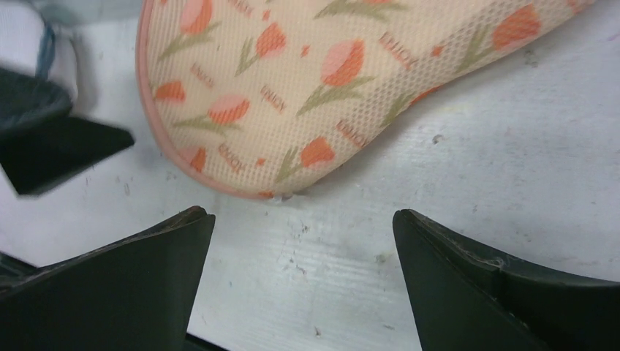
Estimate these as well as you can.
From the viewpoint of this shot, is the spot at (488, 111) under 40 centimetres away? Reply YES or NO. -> YES
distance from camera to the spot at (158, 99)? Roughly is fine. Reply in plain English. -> It's about 22 centimetres away.
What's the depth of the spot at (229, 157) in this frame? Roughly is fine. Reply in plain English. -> 20 centimetres from the camera.
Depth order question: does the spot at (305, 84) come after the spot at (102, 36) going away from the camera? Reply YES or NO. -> NO
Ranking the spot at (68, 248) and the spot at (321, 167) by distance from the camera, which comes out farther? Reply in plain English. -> The more distant is the spot at (68, 248).
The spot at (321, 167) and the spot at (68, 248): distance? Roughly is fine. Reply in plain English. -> The distance is about 32 centimetres.
